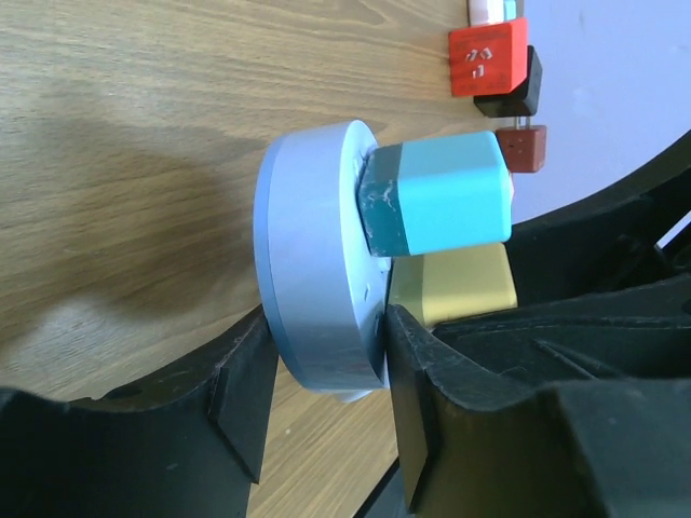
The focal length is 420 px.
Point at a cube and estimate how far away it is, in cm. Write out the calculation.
Pixel: (435, 194)
Edges: (358, 206), (510, 182)
Span in pixels = sqrt((510 - 358)**2 + (206 - 182)**2) = 154 px
True span ~ 4.4 cm
Distance = focal length * true span / span in pixels = 420 * 4.4 / 154 = 12.0 cm
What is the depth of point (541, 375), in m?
0.14
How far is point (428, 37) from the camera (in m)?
0.36
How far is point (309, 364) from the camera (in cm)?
13.1
